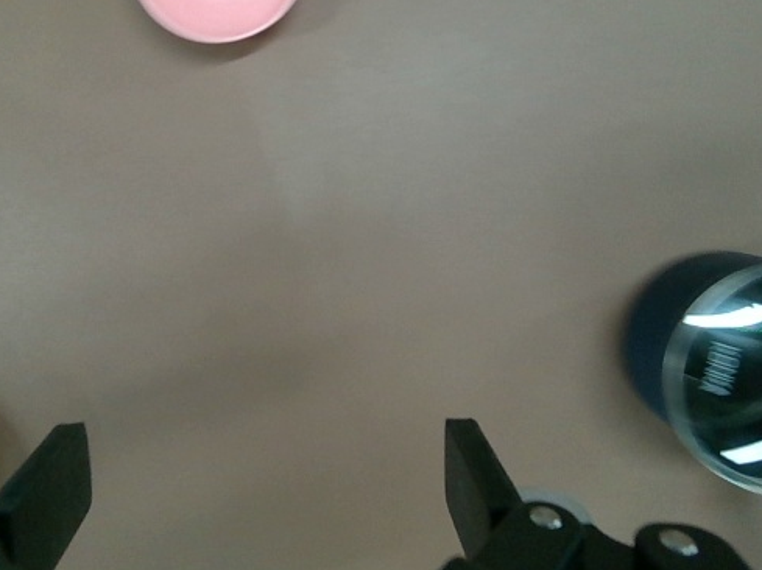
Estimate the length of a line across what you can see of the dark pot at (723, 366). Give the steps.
Real size ≈ 16.8 cm
Edge pixels: (713, 253), (713, 469)
Size in the image = 469 − 253 = 216 px
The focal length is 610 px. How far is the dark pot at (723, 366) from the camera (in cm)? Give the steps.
Distance = focal length × real size ÷ size in the image = 610 × 16.8 ÷ 216 = 47.4 cm
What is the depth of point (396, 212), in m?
0.521
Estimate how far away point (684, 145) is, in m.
0.505
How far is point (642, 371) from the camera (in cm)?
48.2
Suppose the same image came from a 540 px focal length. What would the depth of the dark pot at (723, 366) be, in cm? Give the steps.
Distance = focal length × real size ÷ size in the image = 540 × 16.8 ÷ 216 = 42.0 cm
